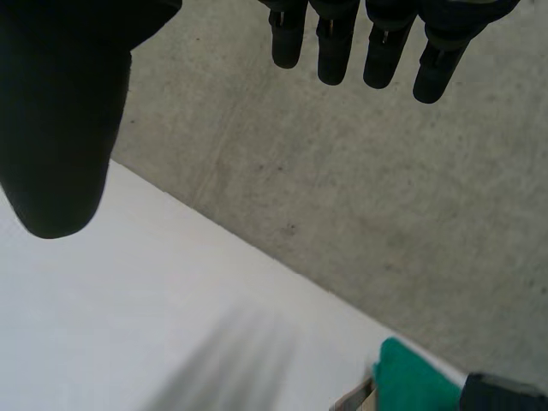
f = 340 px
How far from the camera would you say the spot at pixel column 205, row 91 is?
682 millimetres
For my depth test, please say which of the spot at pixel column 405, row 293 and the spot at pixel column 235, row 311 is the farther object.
the spot at pixel column 405, row 293
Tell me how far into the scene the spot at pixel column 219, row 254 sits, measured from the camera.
605 millimetres
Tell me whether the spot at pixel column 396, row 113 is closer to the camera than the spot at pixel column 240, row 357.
nope
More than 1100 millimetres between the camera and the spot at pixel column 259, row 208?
nope
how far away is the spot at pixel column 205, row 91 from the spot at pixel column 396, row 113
370 millimetres
